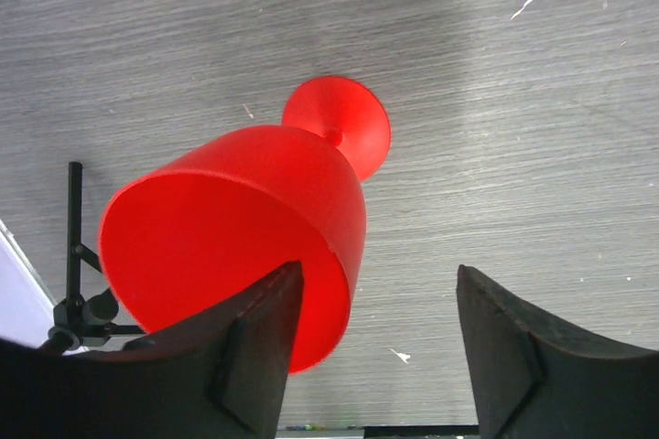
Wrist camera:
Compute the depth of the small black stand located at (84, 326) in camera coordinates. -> 11.2 inches
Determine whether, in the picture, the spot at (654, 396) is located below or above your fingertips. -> Below
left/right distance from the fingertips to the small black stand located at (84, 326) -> Left by 8.5 inches
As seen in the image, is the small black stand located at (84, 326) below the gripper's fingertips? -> Yes
